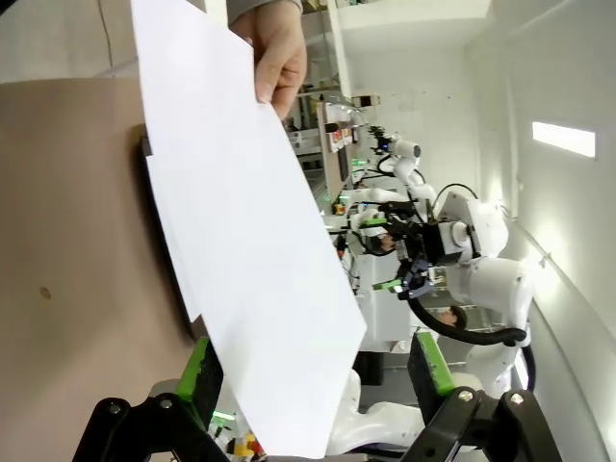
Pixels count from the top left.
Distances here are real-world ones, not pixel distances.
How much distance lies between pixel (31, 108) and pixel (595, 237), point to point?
9.5 feet

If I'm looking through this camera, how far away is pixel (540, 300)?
9.4 feet

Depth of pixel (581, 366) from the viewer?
6.6 feet

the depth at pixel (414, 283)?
1.7 feet

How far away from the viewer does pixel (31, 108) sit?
0.9 feet

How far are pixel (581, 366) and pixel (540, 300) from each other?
3.2 feet

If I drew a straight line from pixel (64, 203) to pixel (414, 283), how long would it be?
1.7 feet

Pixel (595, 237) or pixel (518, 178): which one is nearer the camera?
Pixel (595, 237)

